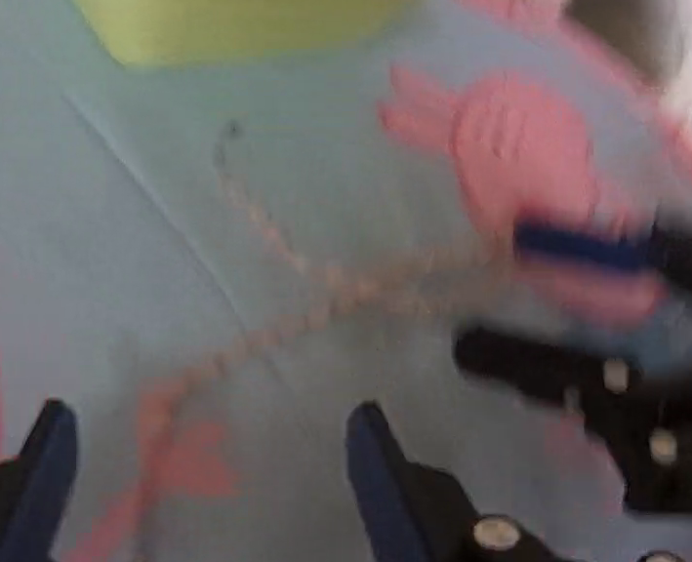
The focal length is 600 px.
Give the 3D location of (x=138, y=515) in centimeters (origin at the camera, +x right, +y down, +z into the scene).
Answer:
(-4.4, 5.3, 12.0)

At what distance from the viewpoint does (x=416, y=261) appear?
20.7 cm

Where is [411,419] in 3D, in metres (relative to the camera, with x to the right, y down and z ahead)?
(0.019, 0.038, 0.166)

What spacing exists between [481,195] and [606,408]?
0.411 ft

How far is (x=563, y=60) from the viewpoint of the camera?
1.296 feet

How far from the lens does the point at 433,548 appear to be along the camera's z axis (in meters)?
0.078

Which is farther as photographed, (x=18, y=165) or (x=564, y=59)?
(x=564, y=59)

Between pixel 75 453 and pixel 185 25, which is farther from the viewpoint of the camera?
pixel 185 25

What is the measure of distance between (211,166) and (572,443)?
15.3 cm

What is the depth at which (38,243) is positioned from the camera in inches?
6.05

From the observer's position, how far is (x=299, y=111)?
0.238 meters

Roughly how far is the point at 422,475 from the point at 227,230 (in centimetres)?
11.1

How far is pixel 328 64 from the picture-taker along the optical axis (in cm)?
27.0

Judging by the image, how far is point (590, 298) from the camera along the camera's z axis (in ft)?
0.781

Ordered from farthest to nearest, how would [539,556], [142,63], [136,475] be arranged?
[142,63] → [136,475] → [539,556]

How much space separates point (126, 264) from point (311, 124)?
10.5 centimetres

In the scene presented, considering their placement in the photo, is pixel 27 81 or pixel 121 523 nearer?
pixel 121 523

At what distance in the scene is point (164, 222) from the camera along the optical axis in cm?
17.5

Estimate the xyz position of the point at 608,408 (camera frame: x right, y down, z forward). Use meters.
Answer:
(0.068, 0.031, 0.141)

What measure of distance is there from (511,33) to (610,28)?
0.241 metres

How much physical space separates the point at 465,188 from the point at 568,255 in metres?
0.051

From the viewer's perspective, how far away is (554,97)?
0.346 metres

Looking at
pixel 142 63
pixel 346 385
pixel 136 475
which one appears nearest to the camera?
pixel 136 475
